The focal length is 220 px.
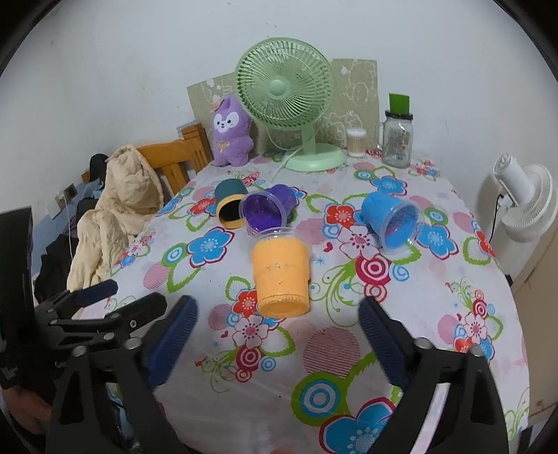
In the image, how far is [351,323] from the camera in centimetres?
21.1

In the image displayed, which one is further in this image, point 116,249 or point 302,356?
point 116,249

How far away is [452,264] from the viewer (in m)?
0.231

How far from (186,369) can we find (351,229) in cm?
30.2

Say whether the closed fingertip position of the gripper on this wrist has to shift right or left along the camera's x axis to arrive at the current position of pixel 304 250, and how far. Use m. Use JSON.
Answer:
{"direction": "right", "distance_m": 0.029}

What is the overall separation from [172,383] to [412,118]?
0.653 metres

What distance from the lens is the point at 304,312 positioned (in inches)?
8.73

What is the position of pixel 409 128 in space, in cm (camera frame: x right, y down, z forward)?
(31.3, -26.1, 38.8)

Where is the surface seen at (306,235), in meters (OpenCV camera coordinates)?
(0.045, -0.006, 0.331)

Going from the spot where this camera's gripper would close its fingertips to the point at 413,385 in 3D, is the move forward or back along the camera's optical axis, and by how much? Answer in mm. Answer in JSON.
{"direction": "back", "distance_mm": 82}

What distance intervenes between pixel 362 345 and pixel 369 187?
0.325 metres

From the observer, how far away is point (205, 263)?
1.050 feet

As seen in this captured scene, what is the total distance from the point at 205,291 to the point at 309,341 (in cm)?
15.6

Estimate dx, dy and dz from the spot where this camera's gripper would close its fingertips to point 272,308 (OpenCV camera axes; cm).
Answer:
(-0.5, 3.4, 8.1)

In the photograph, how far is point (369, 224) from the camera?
0.323 metres

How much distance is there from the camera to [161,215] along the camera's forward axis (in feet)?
1.543

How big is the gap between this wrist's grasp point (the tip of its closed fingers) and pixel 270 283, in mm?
78

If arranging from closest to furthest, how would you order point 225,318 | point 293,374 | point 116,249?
1. point 293,374
2. point 225,318
3. point 116,249

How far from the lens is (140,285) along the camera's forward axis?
1.002ft

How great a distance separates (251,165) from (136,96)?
599mm

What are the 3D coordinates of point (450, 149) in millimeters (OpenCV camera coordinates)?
(562, -288, 480)

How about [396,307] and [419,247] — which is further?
[419,247]

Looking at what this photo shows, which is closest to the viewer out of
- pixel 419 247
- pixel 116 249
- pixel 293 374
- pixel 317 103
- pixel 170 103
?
pixel 293 374

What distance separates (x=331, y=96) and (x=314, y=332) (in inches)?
16.33

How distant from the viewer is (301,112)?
15.12 inches

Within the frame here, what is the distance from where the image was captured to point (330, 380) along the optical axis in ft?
0.557

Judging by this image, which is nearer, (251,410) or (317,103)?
(251,410)
